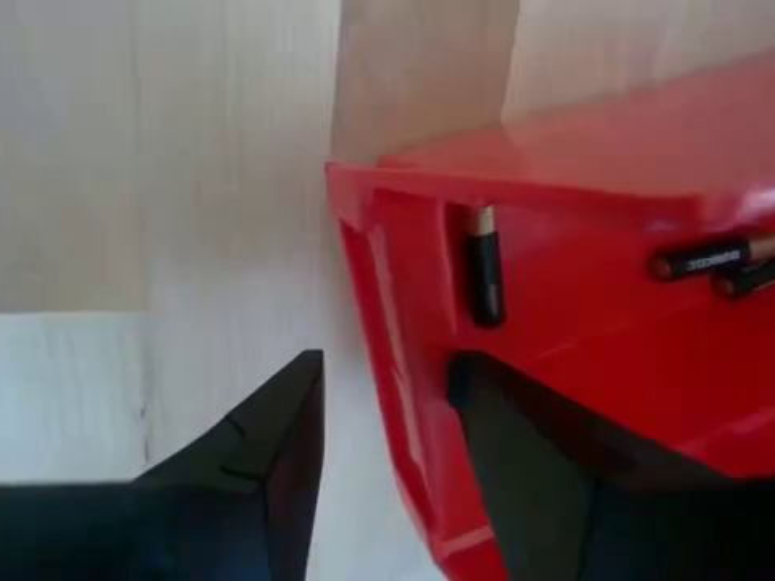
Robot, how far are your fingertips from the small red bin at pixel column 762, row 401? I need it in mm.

Approximately 120 millimetres.

